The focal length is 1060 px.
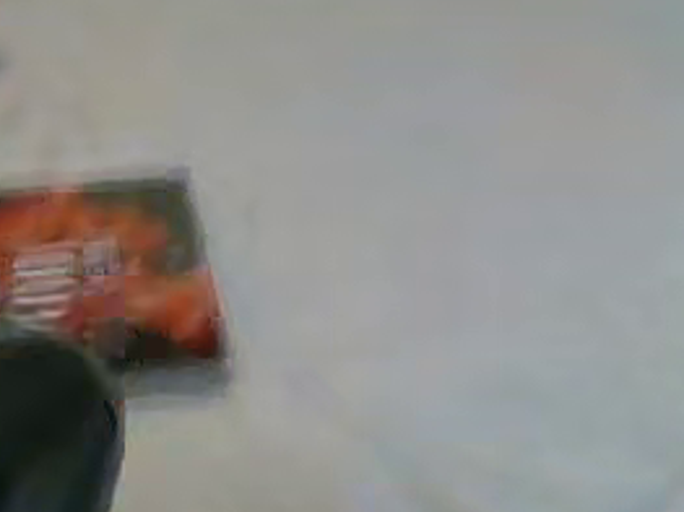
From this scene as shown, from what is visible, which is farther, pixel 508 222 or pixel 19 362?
pixel 508 222

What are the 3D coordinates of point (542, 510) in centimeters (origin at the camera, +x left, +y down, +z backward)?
(-6.5, 8.3, -34.1)

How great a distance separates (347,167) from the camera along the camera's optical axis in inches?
20.35

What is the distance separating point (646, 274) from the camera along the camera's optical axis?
1.417 ft

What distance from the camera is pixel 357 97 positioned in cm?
59.0

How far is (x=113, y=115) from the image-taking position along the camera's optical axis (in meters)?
0.577

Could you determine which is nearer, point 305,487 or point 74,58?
point 305,487

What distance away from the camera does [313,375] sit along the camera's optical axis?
0.382 meters

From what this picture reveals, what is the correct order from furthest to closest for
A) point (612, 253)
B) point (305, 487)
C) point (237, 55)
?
point (237, 55) > point (612, 253) > point (305, 487)

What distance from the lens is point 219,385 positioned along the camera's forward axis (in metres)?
0.376

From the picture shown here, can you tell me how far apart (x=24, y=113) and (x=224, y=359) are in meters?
0.258

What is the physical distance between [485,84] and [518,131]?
0.217 ft

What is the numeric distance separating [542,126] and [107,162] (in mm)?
221

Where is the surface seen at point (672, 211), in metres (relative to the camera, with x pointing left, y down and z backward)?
(-0.147, -0.019, -0.476)

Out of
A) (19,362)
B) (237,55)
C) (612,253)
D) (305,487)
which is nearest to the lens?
(19,362)

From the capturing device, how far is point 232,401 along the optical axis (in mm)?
370

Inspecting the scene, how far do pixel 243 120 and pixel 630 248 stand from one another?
221 mm

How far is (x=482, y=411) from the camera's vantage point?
368mm

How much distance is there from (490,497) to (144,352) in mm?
131

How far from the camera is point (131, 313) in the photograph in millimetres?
395

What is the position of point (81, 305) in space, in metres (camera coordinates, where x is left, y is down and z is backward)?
(0.097, 0.019, -0.398)

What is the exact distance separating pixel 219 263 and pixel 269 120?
0.478 feet
